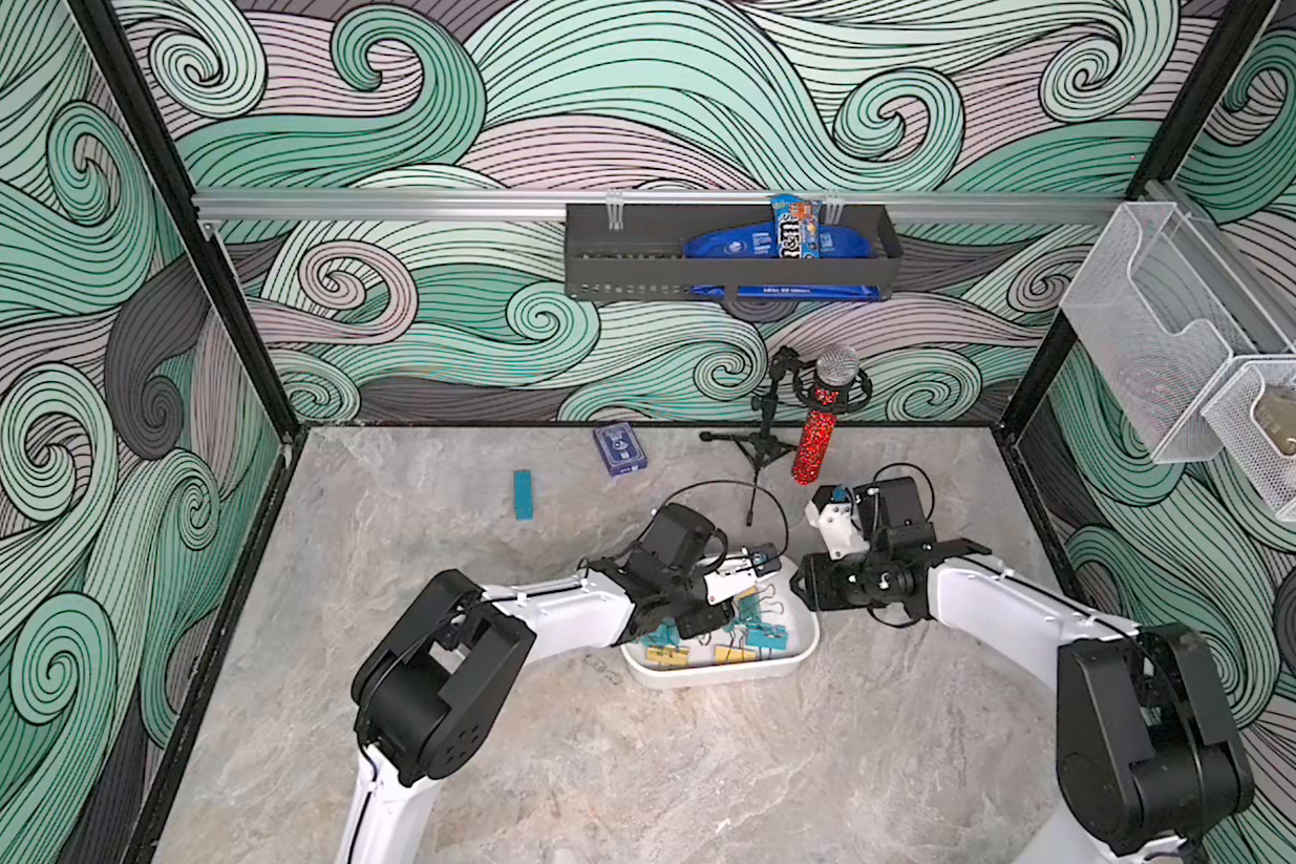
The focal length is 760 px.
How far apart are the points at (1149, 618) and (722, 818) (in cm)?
60.5
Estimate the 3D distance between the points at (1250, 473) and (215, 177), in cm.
117.9
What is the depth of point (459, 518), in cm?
111.5
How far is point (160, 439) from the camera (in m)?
0.95
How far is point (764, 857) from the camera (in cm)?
82.0
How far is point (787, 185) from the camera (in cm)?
97.0
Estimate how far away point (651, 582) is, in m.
0.79
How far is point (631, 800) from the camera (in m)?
0.85
